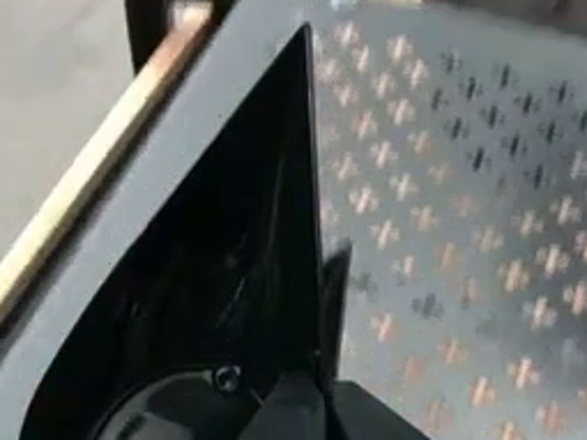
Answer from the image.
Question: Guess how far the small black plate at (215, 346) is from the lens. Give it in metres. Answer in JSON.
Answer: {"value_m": 0.127}

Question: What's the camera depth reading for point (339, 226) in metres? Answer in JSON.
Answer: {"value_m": 0.188}

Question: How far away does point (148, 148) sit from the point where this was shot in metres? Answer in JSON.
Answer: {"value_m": 0.198}

